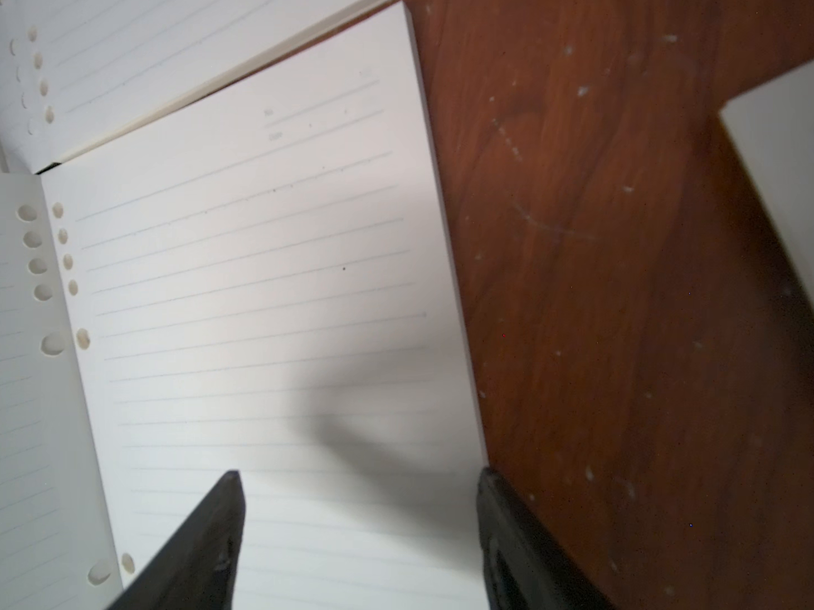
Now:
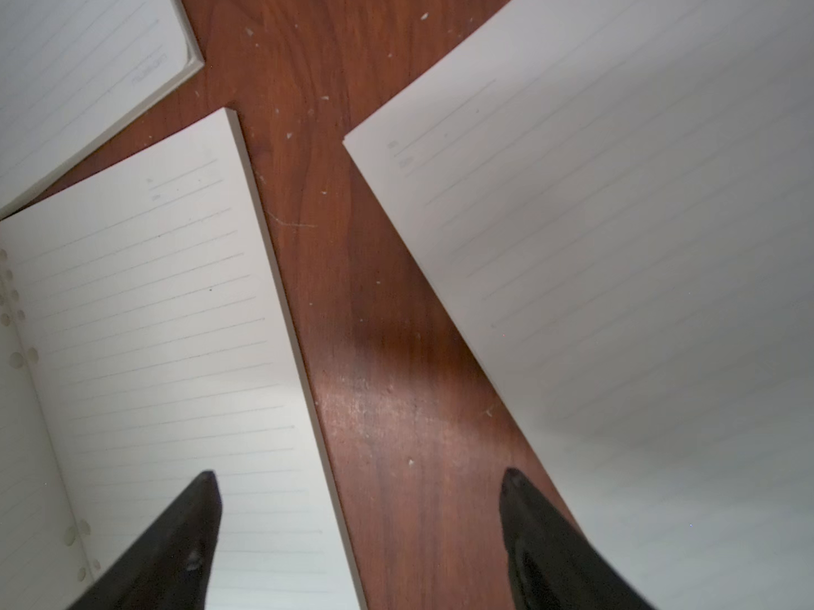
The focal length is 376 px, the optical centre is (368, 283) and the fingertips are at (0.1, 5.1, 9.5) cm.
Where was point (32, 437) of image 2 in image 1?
[74, 439]
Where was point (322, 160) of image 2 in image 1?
[637, 137]
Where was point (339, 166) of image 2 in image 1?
[667, 152]
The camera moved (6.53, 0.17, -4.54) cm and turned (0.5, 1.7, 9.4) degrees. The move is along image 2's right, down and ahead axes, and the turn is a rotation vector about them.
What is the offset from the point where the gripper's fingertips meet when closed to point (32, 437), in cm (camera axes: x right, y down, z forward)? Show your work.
Match in image 1: (74, 439)
Lens distortion: small
With the camera's turn undone = (74, 439) rotated by (-0.5, -1.7, -9.4) degrees = (85, 495)
Disparity in y = 495 − 437 = 58 px
Pixels from centre = 495 − 283 = 212 px
Depth = (focal length × move down − pixels from centre × move ahead) / disparity = (376 × 0.17 − 212 × (-4.54)) / 58 = (63.92 − (-962.48)) / 58 = 1026.4 / 58 = 17.7 cm
Right of the camera ≈ -15.9 cm
Down from the camera ≈ 6.8 cm
Offset = (right, down, depth) − fingertips = (-15.9, 6.8, 17.7) − (0.1, 5.1, 9.5) = (-16.0, 1.7, 8.2) cm
Would closing now pinch that exact spot? no
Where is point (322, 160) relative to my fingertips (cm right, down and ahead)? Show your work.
Match in image 1: (637, 137)
Lens distortion: small
With the camera's turn undone = (637, 137) rotated by (-0.5, -1.7, -9.4) degrees = (593, 103)
Disparity in x = 593 − 322 = 271 px
Pixels from centre = 593 − 368 = 225 px
Depth = (focal length × move right − pixels from centre × move ahead) / disparity = (376 × 6.53 − 225 × (-4.54)) / 271 = (2455.28 − (-1021.5)) / 271 = 3476.78 / 271 = 12.8 cm
Right of the camera ≈ -1.6 cm
Down from the camera ≈ -3.9 cm
Offset = (right, down, depth) − fingertips = (-1.6, -3.9, 12.8) − (0.1, 5.1, 9.5) = (-1.7, -9.0, 3.3) cm
Would closing now pinch that exact spot? no
